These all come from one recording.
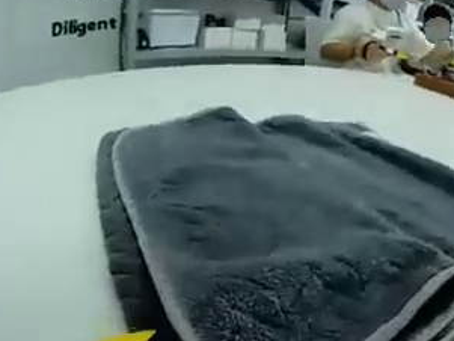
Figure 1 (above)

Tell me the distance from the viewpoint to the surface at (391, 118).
21.6 inches.
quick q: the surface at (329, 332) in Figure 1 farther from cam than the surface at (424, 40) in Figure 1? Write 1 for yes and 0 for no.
0
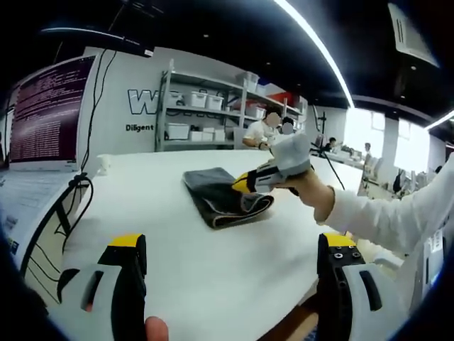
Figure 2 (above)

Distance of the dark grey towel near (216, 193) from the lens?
16.7 inches.
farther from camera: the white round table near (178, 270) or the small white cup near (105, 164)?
The small white cup.
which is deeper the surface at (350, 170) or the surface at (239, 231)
The surface at (350, 170).
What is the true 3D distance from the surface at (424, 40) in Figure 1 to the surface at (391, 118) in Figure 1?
50.5 inches.
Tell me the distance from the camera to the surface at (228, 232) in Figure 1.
7.2 inches.
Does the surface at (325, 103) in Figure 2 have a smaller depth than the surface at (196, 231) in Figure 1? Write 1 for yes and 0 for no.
0
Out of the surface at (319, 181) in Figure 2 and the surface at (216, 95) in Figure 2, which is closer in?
The surface at (319, 181) in Figure 2.
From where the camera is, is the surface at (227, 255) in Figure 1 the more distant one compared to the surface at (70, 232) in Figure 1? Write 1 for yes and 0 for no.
0
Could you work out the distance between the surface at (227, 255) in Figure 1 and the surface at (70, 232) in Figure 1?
5.3 inches.
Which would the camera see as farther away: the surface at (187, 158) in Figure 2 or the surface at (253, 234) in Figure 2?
The surface at (187, 158) in Figure 2.
